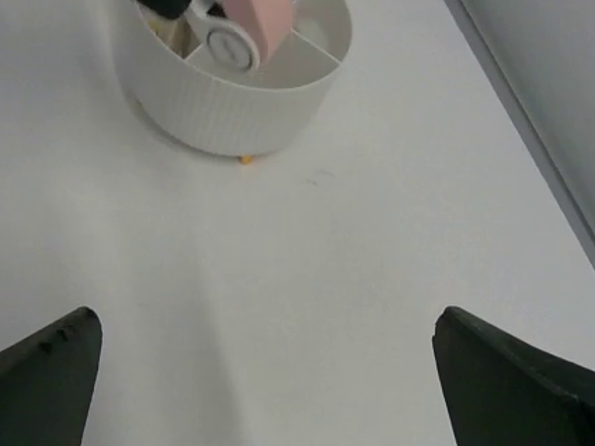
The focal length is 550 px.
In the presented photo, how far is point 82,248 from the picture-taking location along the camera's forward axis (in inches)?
13.44

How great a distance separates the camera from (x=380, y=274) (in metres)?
0.41

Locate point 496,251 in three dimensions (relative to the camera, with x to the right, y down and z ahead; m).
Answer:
(0.160, 0.023, 0.450)

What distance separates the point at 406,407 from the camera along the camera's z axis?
364mm

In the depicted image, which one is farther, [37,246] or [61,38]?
[61,38]

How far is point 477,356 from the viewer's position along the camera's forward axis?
4.73 inches

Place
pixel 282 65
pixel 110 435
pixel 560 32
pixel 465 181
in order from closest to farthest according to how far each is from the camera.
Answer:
pixel 110 435 → pixel 282 65 → pixel 465 181 → pixel 560 32

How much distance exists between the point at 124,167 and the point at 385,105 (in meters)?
0.23

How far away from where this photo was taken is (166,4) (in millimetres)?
196

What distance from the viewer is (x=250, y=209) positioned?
0.40 m

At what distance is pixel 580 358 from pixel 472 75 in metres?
0.28

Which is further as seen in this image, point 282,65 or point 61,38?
point 61,38

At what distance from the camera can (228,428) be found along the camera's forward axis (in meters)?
0.32

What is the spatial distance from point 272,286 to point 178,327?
0.07 metres

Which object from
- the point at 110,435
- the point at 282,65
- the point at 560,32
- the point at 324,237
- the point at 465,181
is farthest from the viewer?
the point at 560,32

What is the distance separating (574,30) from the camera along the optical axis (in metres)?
0.54

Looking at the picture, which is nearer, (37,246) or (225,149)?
(37,246)

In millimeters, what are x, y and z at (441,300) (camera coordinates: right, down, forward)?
(106, 58, 412)

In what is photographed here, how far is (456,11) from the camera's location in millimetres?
602

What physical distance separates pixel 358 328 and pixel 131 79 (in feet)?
0.76

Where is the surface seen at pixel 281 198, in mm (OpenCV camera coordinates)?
(-12, -18, 407)

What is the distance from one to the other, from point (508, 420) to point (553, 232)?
0.42 m

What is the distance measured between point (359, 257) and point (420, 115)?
0.16 m
